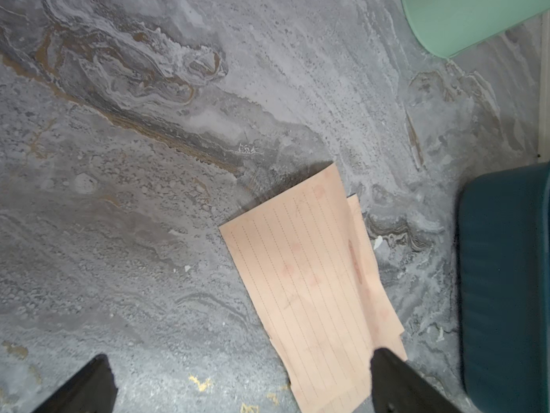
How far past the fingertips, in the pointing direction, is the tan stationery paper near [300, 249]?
Approx. 0.092 metres.

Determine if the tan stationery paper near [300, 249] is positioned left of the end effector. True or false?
False.

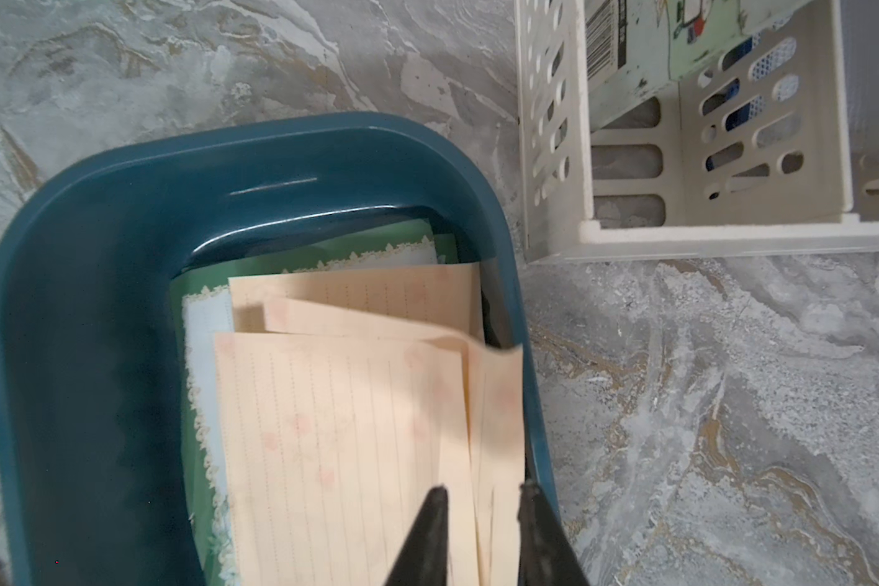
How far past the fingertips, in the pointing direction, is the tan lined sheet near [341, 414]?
Approx. 0.060 metres.

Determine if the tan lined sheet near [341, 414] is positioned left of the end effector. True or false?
True.

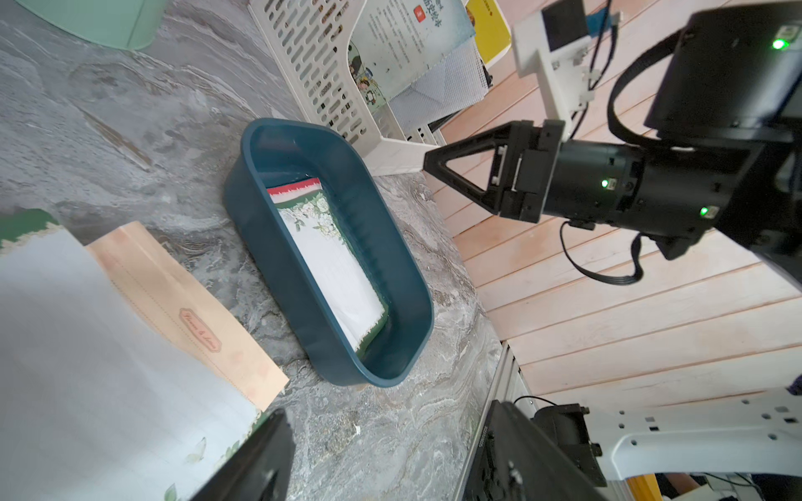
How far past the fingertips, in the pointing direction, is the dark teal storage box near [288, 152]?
Approx. 0.248 metres.

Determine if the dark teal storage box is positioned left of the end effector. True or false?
True.

